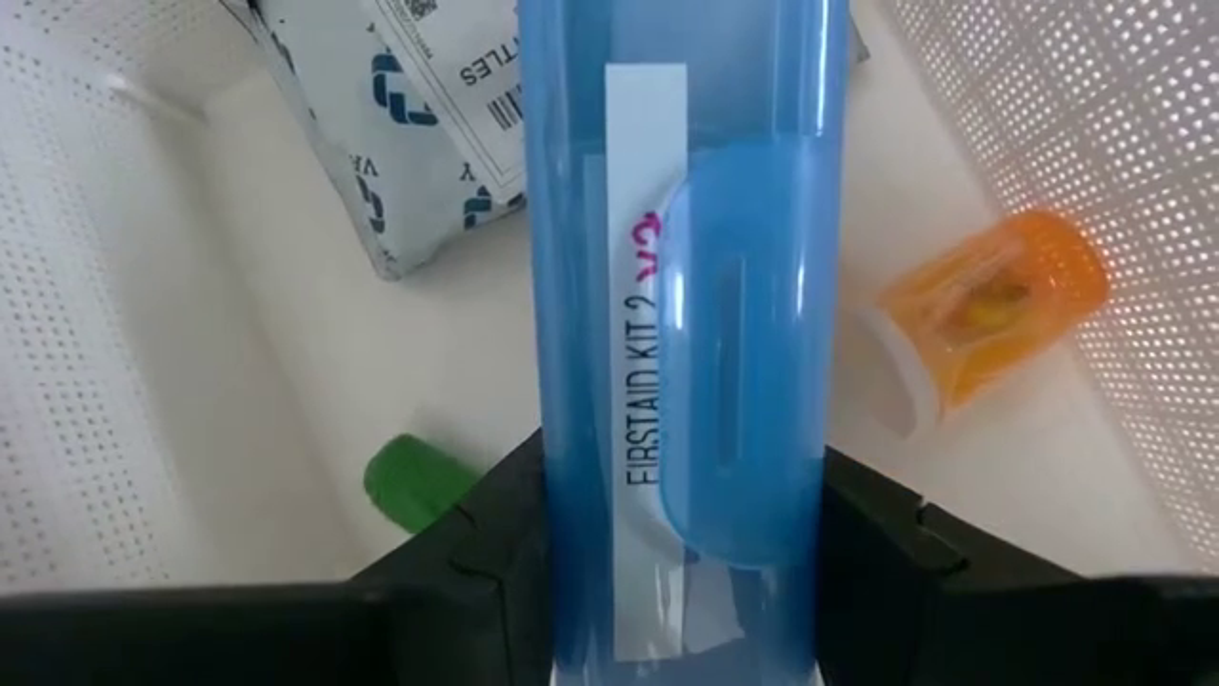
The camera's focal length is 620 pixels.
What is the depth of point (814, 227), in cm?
7.1
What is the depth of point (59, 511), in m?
0.151
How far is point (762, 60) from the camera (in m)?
0.067
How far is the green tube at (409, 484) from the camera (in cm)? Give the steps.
Real size ≈ 2.7 cm
Opposite edges: (383, 512), (442, 452)
Size in the image = sqrt((442 - 383)^2 + (512 - 452)^2) = 84 px
Distance from the camera = focal length * real size / size in the image = 620 * 2.7 / 84 = 19.9 cm
